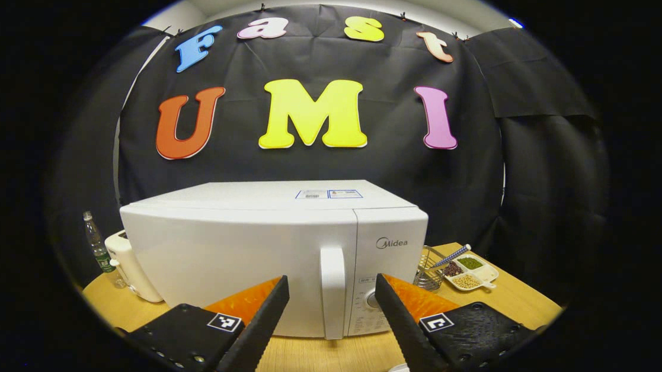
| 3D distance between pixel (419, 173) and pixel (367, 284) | 540mm |
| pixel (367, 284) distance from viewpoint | 163mm |
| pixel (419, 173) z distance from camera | 601mm |
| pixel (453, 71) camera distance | 573mm |
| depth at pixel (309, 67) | 554mm |
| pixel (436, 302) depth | 79mm |
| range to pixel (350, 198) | 217mm |
